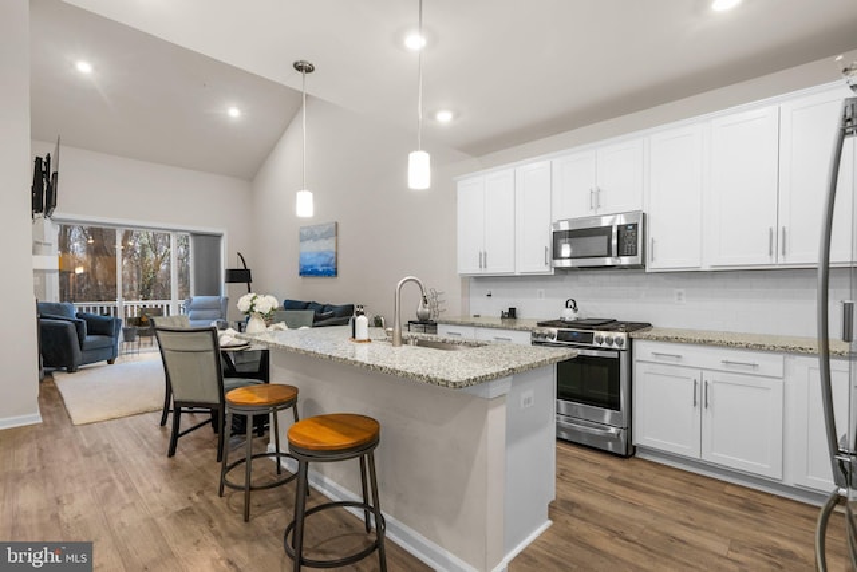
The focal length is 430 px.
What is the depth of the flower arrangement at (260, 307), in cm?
369.5
